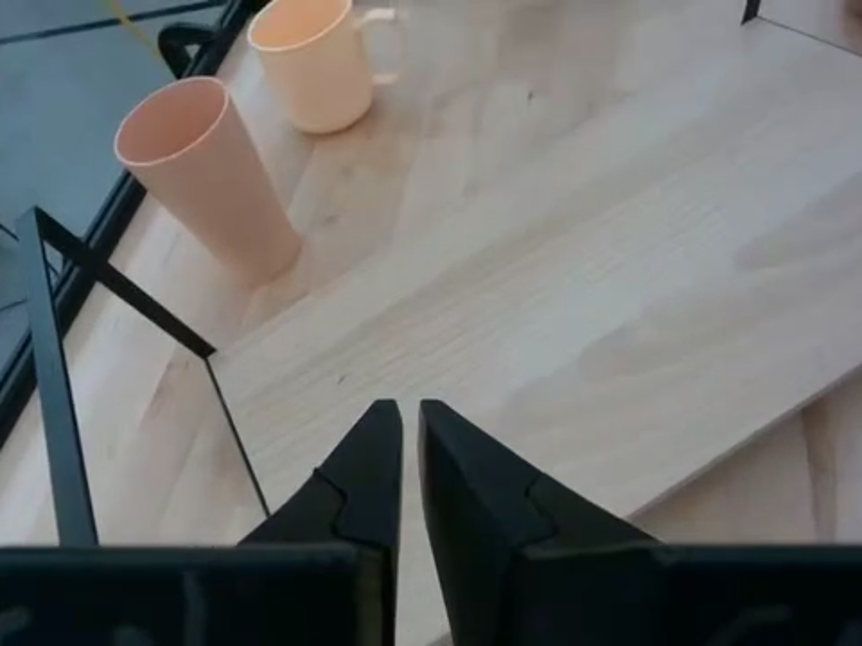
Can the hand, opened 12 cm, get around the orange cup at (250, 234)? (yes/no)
yes
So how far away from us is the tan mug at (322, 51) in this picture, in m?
0.429 m
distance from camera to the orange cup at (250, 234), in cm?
38.8 cm
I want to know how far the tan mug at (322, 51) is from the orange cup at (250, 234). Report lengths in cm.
15.5 cm
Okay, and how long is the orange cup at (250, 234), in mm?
139 mm
